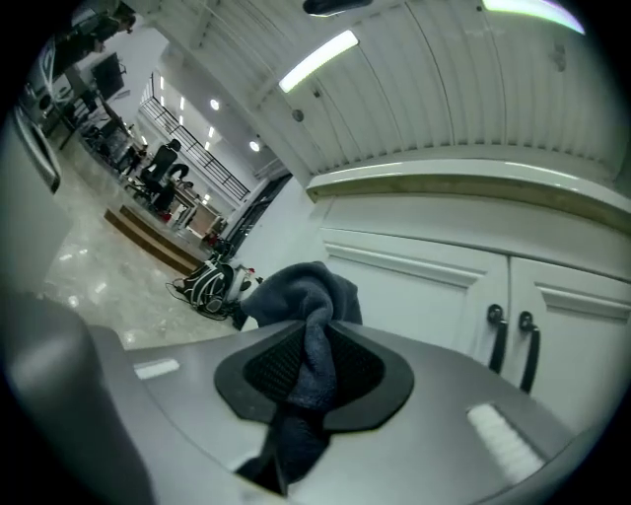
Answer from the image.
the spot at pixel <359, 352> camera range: 0.2 feet
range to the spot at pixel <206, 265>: 3.3 feet
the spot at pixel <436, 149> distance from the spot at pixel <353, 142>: 4.0 feet
